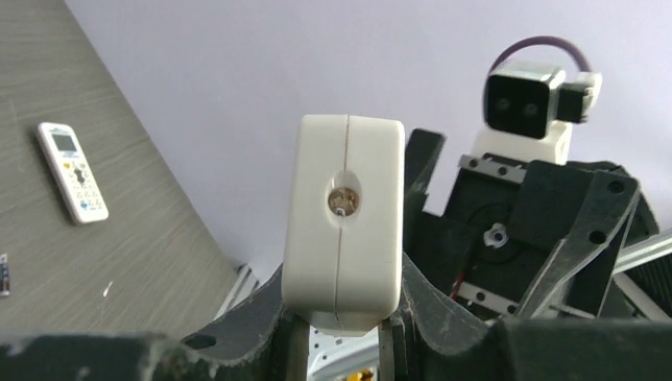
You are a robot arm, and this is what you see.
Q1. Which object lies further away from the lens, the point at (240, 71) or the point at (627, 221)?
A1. the point at (240, 71)

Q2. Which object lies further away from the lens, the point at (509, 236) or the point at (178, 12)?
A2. the point at (178, 12)

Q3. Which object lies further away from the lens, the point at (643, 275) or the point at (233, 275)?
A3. the point at (643, 275)

